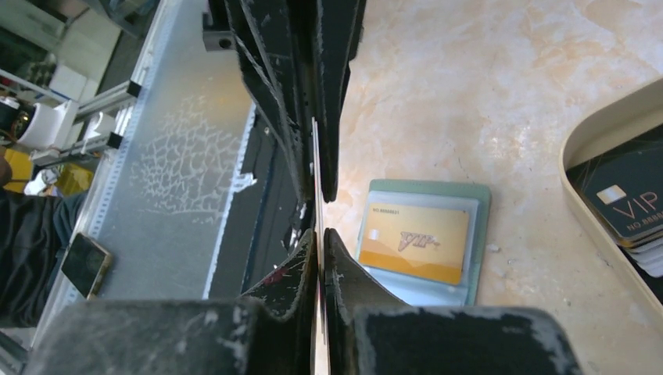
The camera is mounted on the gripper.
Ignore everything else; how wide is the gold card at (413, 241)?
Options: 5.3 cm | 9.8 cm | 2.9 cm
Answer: 5.3 cm
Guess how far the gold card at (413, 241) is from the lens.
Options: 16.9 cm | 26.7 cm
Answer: 26.7 cm
